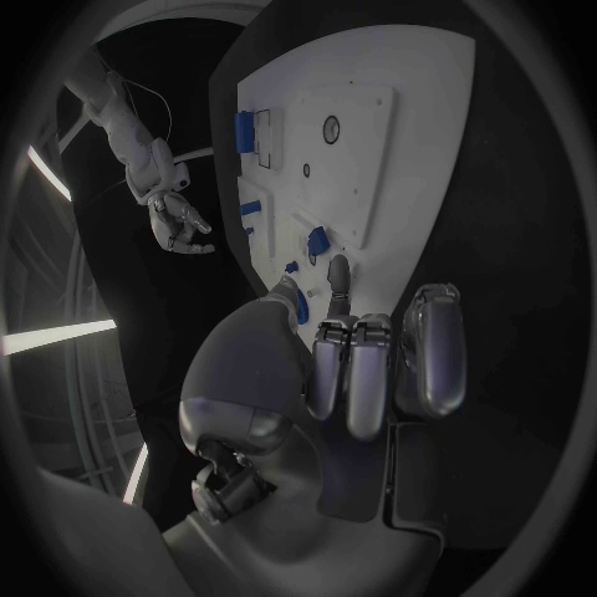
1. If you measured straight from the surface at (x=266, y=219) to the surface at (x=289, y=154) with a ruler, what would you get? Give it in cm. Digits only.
10.7
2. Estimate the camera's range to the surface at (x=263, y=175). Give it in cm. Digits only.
26.6
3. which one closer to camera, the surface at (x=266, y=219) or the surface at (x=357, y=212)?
surface at (x=357, y=212)
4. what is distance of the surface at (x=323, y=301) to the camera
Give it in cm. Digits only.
24.5
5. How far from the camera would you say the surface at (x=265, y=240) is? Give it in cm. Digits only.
31.2
